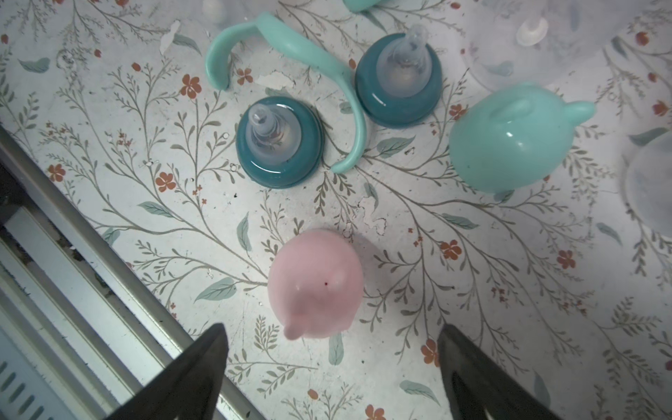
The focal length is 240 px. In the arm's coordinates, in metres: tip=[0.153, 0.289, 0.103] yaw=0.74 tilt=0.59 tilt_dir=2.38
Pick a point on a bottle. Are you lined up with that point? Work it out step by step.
Bottle: pixel (397, 77)
Going straight down, the gripper lands at: (337, 309)
Offset right in the image ≈ 0.041 m
Offset up in the image ≈ 0.144 m
Image right, in the arm's axes = (cos(yaw), sin(yaw)) = (cos(0.74), sin(0.74)) = (0.738, 0.674)
Image up, in the arm's axes = (-sin(yaw), cos(yaw)) = (-0.674, 0.738)
Move = offset right × image right + offset up × image up = 0.041 × (0.738, 0.674) + 0.144 × (-0.674, 0.738) = (-0.067, 0.134) m
Target = tip + move = (0.153, 0.289) + (-0.067, 0.134) = (0.086, 0.423) m
Length of the move = √((-0.067)² + 0.134²) = 0.150 m
Lined up (within 0.02 m)? 0.150 ≥ 0.02, so no
